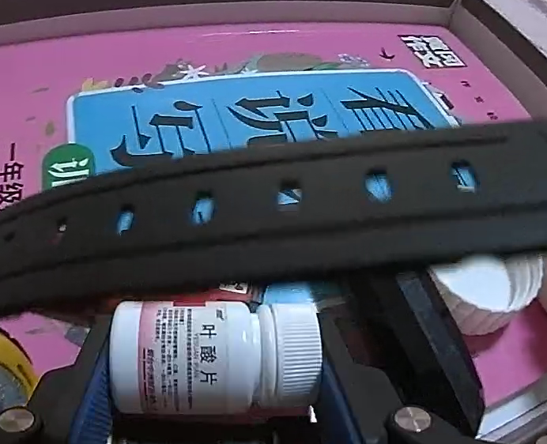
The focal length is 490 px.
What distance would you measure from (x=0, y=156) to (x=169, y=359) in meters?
0.11

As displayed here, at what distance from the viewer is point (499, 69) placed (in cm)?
25.2

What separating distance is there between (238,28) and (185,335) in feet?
0.60

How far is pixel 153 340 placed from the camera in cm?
9.6

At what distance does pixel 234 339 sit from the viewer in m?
0.10

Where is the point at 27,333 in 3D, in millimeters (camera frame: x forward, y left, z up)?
(121, 68, -32)

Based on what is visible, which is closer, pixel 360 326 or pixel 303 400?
pixel 303 400

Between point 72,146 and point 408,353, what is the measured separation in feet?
0.44

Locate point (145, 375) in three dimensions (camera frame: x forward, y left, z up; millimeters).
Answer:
(94, 26, -32)

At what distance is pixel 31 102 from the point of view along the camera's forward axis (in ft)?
0.58

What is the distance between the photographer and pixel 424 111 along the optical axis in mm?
218

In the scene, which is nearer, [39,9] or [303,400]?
[303,400]

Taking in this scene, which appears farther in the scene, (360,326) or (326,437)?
(360,326)

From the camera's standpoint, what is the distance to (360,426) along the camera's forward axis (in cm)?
8.0

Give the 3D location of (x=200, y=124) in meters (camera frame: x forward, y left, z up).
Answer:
(0.184, 0.028, 0.038)

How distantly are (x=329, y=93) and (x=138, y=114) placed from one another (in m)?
0.09

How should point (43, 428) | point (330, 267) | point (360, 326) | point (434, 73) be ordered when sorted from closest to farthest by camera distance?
point (330, 267) < point (43, 428) < point (360, 326) < point (434, 73)

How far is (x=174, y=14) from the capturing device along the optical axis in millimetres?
222

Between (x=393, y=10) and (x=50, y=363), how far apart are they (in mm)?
256

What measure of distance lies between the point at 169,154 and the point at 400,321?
0.10 meters

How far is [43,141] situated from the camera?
166 millimetres

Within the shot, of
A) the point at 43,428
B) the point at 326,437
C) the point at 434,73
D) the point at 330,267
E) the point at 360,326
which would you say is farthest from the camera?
the point at 434,73

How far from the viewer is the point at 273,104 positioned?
0.20 m
